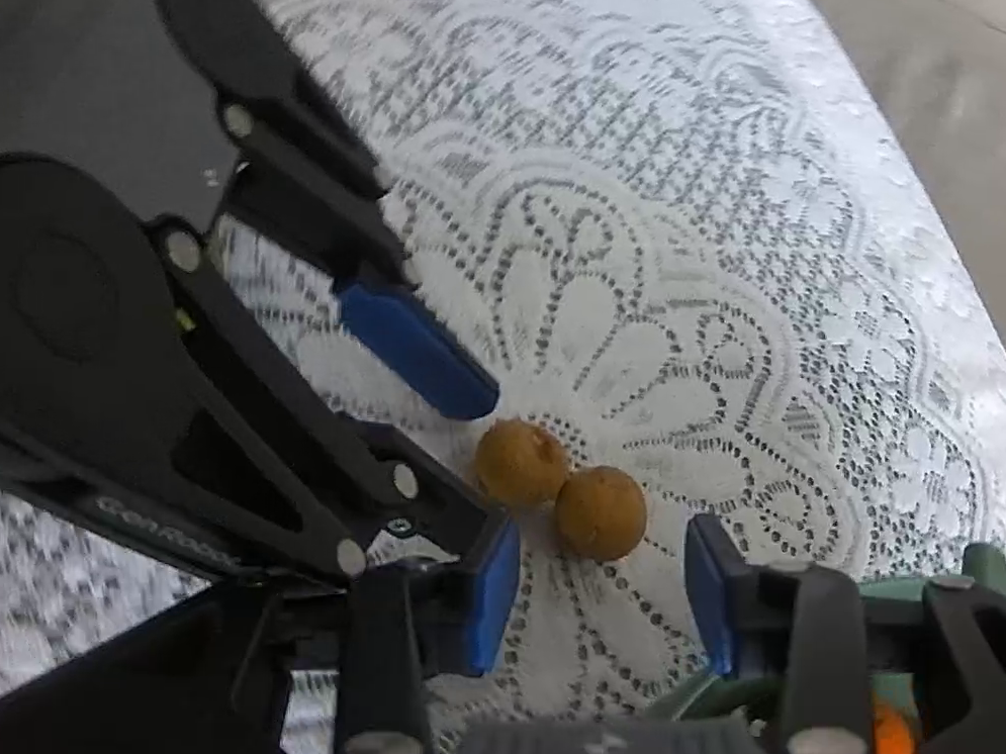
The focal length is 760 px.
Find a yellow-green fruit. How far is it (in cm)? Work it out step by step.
Position in the image: (598, 503)
Edge pixels: (601, 467), (601, 560)
Size in pixels = 560 − 467 = 93 px
Real size ≈ 2.6 cm
Distance = focal length × real size ÷ size in pixels = 760 × 2.6 ÷ 93 = 21.2 cm
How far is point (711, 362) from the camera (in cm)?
27.3
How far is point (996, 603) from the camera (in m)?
0.08
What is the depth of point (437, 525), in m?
0.15
